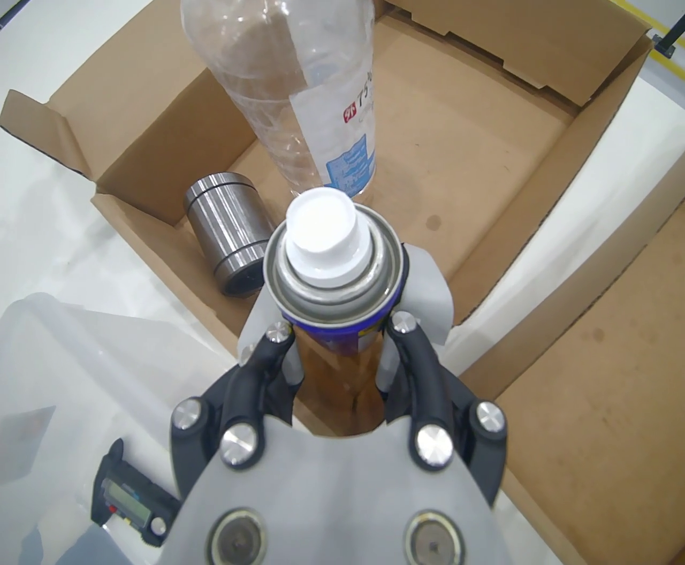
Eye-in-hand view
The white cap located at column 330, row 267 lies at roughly 7 centimeters from the camera.
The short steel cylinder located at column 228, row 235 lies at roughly 15 centimeters from the camera.
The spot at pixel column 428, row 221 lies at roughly 19 centimeters from the camera.
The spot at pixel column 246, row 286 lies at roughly 17 centimeters from the camera.
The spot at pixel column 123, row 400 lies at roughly 19 centimeters from the camera.
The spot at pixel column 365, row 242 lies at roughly 7 centimeters from the camera.
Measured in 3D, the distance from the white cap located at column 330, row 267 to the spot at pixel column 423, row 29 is 28 centimeters.
